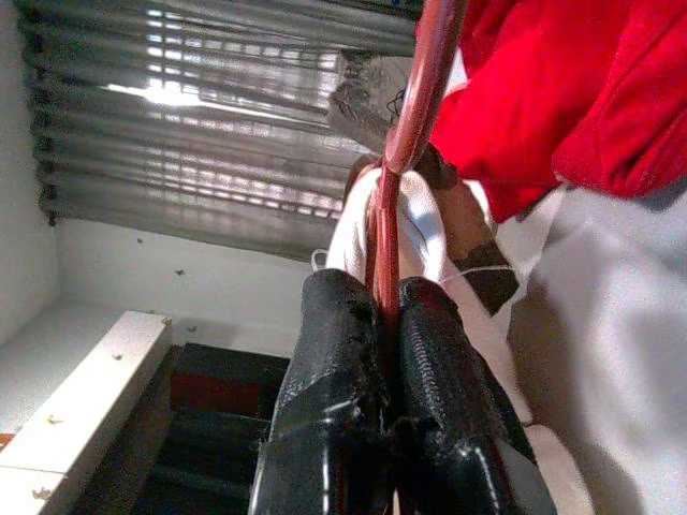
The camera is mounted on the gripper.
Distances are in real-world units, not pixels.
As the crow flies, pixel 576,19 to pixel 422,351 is 19.0 centimeters.
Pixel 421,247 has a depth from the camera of 13.4 centimeters.
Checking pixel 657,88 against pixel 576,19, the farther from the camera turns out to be pixel 576,19.
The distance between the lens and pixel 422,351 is 6.8 centimeters.
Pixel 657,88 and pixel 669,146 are 2.0 centimeters apart.
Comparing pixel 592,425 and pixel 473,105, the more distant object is pixel 473,105.
